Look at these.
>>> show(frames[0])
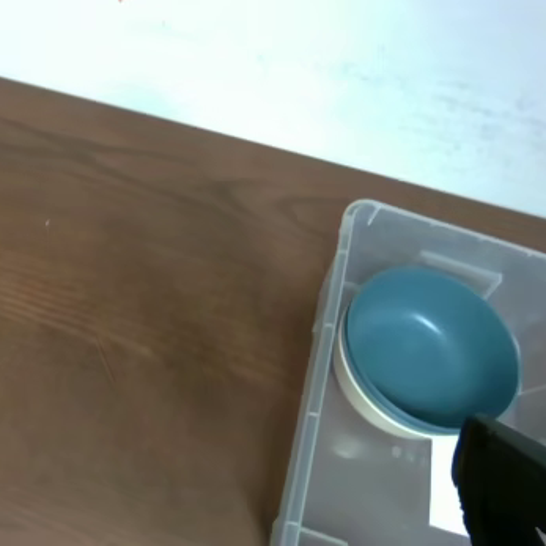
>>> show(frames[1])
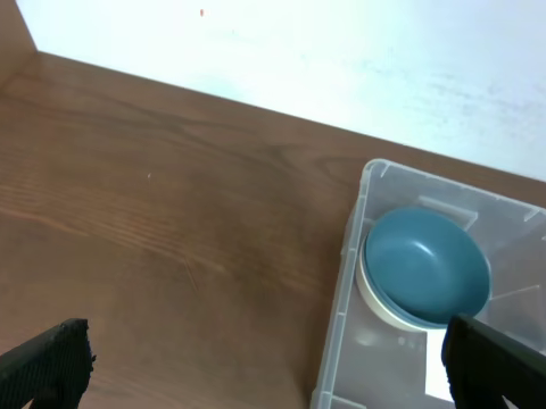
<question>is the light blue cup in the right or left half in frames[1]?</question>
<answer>right</answer>
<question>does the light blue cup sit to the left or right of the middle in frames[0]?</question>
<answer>right</answer>
